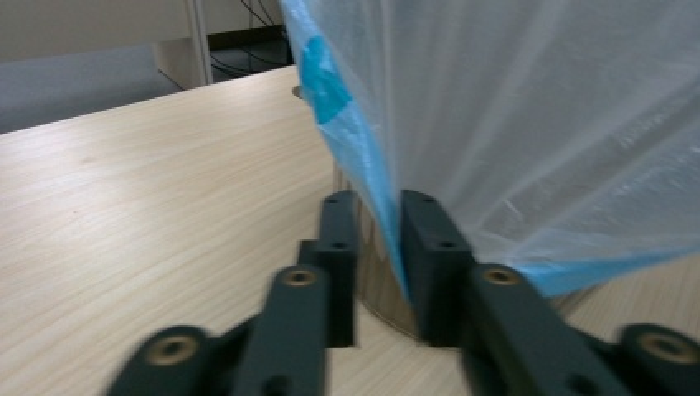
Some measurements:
Prompt: What distance separates point [233, 193] from the blue hem at [355, 141] in mm? Roughly is fine. Digits only.
Response: 208

Prompt: What's the depth of the blue hem at [355, 141] in this frame in mm? Roughly is fine. Digits only.
Response: 108

Prompt: Say which is more distant from the camera: point [233, 193] or point [240, 103].
Response: point [240, 103]

Prompt: i need the depth for point [152, 307]
In mm, please. Roughly is fine. Digits only.
Response: 209

Prompt: For this image, determine the depth of point [37, 226]. In mm, please. Roughly is fine. Digits only.
Response: 245

Prompt: From where the camera sits, does point [392, 190] lie nearer than point [14, 139]? Write 1 for yes and 0 for no.
Response: 1

